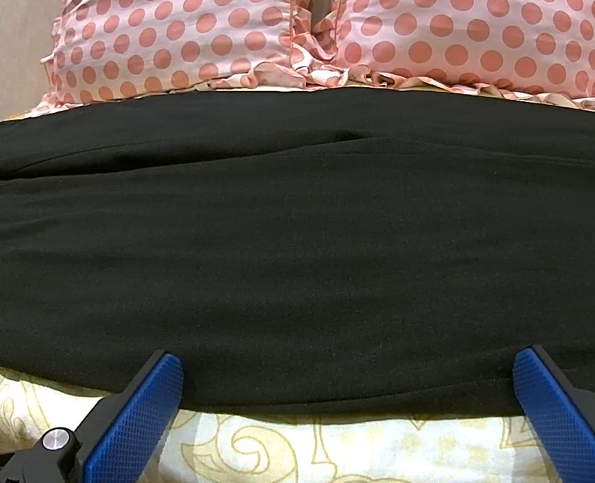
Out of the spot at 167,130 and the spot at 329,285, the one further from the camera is the spot at 167,130.
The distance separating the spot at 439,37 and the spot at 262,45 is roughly 225 mm.
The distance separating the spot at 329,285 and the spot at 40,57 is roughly 860 mm.
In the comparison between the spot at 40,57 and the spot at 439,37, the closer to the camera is the spot at 439,37.
